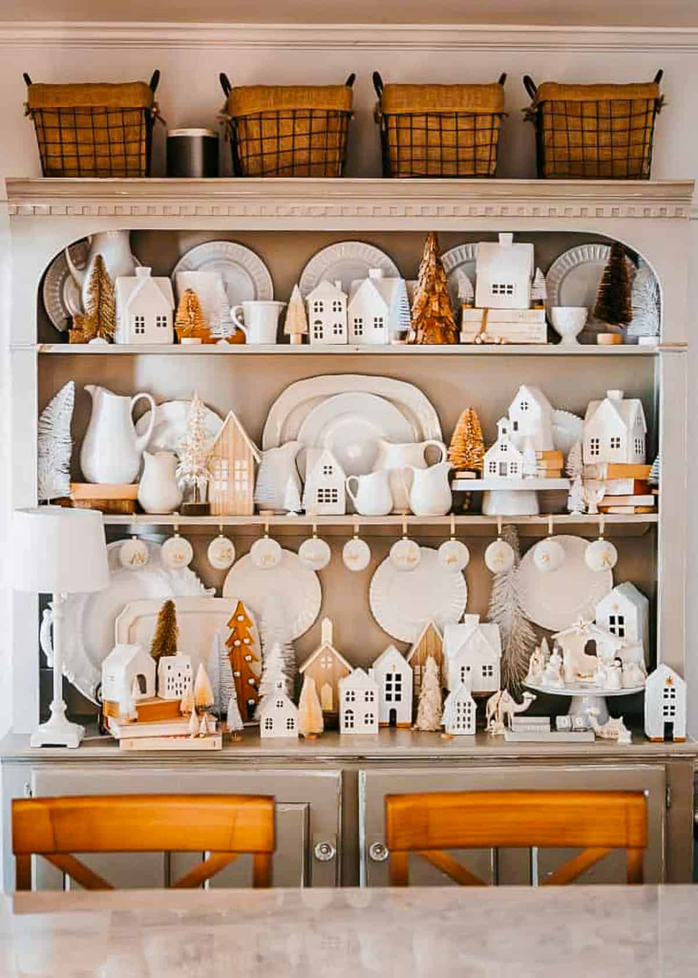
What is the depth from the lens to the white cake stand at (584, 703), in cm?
307.8
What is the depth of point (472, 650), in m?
3.148
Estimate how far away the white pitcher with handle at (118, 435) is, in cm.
312.5
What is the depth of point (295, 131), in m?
2.990
